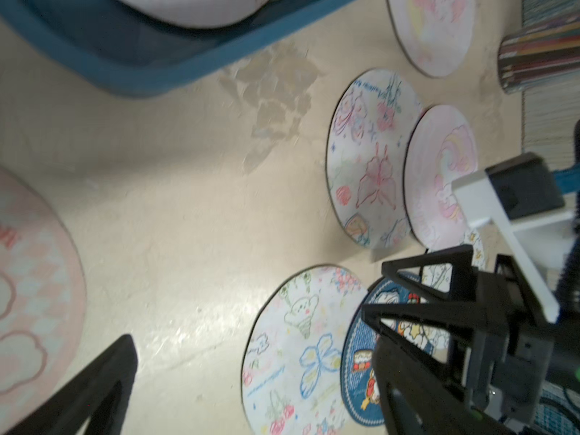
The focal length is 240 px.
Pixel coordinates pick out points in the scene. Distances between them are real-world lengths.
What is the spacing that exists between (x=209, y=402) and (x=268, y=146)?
20.4 centimetres

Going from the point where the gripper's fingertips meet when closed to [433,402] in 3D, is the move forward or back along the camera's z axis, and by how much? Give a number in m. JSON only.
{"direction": "back", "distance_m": 0.026}

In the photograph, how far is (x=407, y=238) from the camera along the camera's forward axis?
0.319m

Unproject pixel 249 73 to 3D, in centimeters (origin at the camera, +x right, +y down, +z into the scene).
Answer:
(-3.3, -10.7, 18.8)

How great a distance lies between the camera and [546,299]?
0.175m

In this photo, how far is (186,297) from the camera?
178mm

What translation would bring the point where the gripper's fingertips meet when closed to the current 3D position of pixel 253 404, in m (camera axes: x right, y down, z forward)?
(-0.023, 0.108, 0.123)

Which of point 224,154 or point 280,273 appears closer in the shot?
point 224,154

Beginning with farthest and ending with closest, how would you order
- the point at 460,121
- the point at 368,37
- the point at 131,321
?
the point at 460,121, the point at 368,37, the point at 131,321

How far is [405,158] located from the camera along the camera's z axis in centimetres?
29.9

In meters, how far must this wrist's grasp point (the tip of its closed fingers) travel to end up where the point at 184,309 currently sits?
0.110

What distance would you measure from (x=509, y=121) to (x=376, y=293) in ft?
1.232

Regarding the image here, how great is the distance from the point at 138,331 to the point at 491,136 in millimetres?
519

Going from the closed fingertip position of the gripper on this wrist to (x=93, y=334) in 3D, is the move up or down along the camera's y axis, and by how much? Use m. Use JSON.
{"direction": "down", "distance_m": 0.023}

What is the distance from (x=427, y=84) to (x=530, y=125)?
1.050 feet

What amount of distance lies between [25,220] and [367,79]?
29.6 centimetres

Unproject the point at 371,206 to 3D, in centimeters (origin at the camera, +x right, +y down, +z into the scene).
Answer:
(8.6, -1.2, 27.6)

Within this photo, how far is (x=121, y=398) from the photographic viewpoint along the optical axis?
80 mm

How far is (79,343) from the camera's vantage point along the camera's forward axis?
0.143 metres

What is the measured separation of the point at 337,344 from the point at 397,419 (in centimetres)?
19.3

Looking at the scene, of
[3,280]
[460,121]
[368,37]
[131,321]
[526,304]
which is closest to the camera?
[3,280]

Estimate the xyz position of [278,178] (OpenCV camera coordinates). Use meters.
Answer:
(-0.011, -0.031, 0.211)

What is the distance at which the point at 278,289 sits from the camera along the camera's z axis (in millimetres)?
222

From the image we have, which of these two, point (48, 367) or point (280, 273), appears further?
point (280, 273)

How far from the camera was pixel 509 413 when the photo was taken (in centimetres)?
17.4

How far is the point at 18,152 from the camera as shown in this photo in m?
0.120

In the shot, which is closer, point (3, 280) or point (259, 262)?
point (3, 280)
